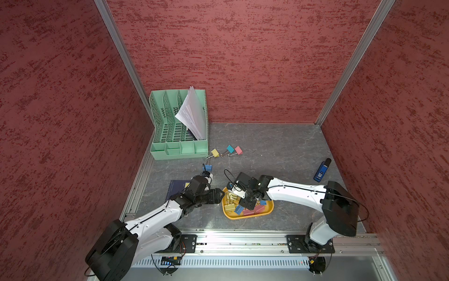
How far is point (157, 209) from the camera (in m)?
0.542
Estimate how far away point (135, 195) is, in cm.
92.1
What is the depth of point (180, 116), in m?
0.899
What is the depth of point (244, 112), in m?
1.195
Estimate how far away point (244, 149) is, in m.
1.086
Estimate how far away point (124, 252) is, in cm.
40.8
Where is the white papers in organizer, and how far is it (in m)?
(192, 112), 0.958 m
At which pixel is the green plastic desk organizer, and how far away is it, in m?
(172, 139), 1.131 m
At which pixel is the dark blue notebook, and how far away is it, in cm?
(176, 186), 92.9 cm
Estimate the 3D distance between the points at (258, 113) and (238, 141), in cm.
25.4
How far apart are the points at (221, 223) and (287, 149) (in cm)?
59.7
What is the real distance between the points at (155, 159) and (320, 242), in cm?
92.2
